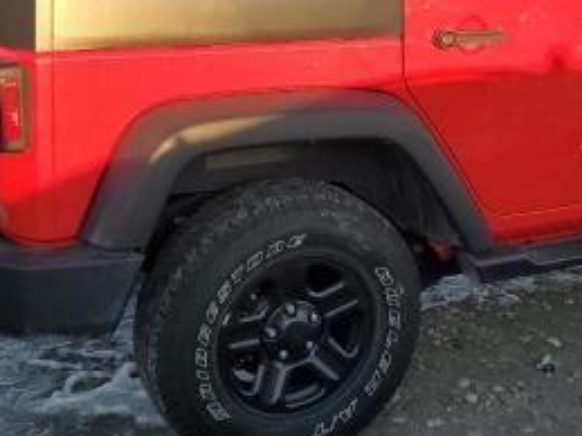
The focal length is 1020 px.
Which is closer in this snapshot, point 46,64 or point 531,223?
point 46,64

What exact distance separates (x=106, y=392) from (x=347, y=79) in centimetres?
138

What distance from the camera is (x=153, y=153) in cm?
279

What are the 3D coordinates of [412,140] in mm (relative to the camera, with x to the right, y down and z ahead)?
(360, -230, 3027)

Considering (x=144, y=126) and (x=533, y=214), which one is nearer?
(x=144, y=126)

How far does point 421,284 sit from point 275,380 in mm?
580

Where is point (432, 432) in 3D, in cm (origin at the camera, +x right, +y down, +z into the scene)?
(46, 69, 332)

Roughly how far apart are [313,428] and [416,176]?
0.81 meters

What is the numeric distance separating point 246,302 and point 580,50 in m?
1.35

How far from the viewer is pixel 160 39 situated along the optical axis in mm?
2773

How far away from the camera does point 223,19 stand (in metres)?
2.84

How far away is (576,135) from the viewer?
3352 millimetres

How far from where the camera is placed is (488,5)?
122 inches

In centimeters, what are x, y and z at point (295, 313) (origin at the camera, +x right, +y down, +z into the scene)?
(2, 28, 307)

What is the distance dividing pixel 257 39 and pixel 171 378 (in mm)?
960

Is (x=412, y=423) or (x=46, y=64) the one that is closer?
(x=46, y=64)

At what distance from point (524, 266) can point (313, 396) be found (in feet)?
2.60

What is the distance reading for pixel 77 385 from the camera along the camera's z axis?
144 inches

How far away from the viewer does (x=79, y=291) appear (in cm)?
284

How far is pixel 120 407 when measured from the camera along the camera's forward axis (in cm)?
351

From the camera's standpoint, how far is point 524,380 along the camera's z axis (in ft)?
11.9
